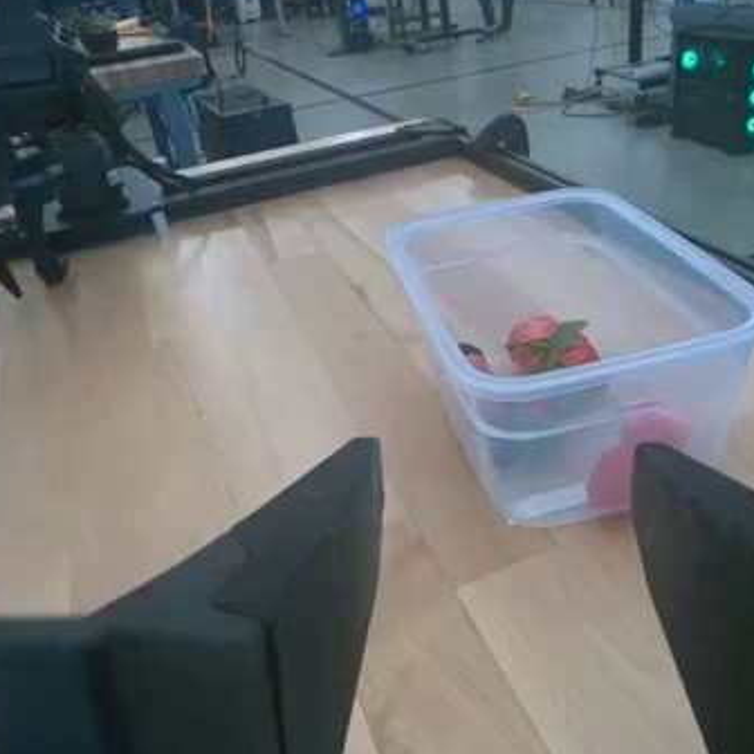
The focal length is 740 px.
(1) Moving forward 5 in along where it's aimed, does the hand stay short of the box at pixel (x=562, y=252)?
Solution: Yes
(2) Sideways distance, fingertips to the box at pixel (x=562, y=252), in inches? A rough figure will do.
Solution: Right by 2 in
